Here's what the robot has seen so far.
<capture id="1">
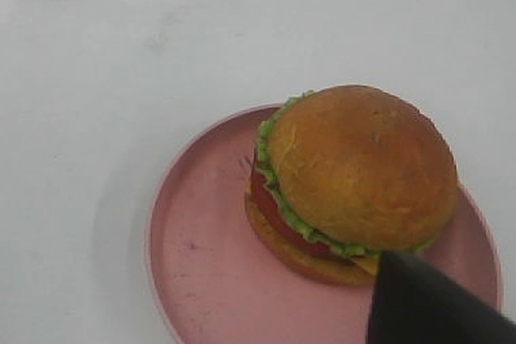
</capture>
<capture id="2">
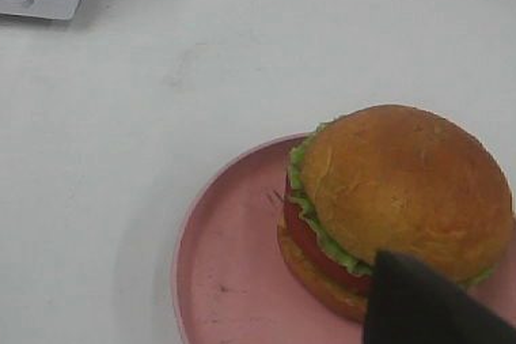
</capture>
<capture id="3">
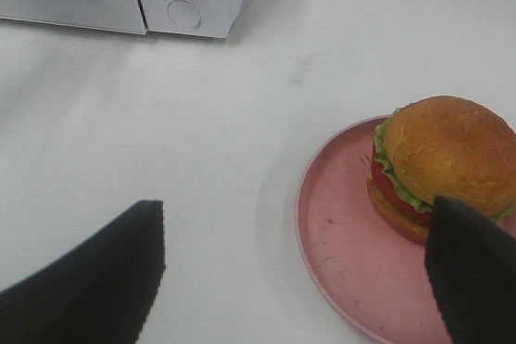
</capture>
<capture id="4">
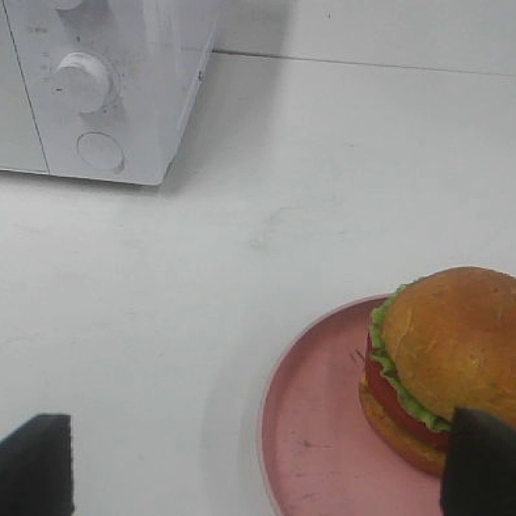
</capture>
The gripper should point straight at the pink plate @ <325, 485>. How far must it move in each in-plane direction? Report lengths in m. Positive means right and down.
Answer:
0.042, 0.167
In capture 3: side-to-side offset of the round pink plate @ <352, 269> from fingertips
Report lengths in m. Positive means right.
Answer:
0.048
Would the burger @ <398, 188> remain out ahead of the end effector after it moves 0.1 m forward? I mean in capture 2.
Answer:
Yes.
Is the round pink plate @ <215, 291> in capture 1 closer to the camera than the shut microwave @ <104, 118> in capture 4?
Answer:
Yes.
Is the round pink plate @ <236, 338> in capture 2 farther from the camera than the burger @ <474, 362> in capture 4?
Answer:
Yes.
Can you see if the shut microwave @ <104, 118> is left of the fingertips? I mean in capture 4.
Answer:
Yes.
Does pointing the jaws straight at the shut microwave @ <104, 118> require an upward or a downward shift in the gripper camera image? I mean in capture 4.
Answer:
up
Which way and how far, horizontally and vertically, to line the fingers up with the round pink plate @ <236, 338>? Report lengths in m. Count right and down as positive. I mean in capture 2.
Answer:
0.039, 0.169
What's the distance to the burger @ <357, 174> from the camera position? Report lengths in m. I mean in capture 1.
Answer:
0.354
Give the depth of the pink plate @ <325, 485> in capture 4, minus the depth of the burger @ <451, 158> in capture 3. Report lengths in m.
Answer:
0.053
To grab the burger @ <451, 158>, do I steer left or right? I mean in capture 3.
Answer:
right
